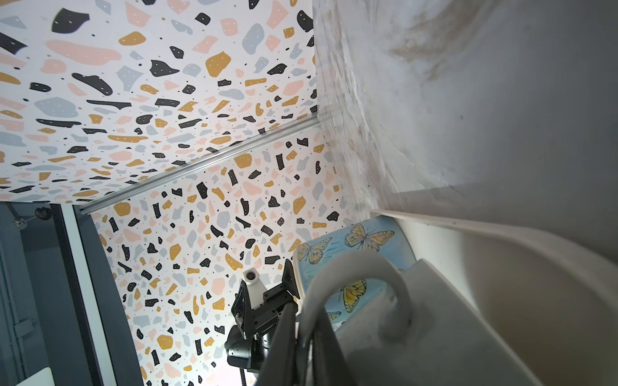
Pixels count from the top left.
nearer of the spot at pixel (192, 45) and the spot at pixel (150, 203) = the spot at pixel (192, 45)
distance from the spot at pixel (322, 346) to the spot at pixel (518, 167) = 88 mm
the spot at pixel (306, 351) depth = 76 mm
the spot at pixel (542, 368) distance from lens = 88 mm
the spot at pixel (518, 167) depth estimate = 75 mm
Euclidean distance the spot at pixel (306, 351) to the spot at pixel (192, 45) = 429 mm
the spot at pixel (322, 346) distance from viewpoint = 69 mm
